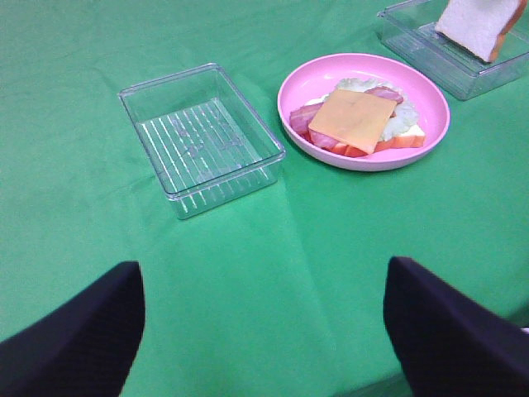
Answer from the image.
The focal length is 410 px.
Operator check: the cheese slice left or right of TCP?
right
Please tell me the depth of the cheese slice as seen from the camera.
49.3 cm
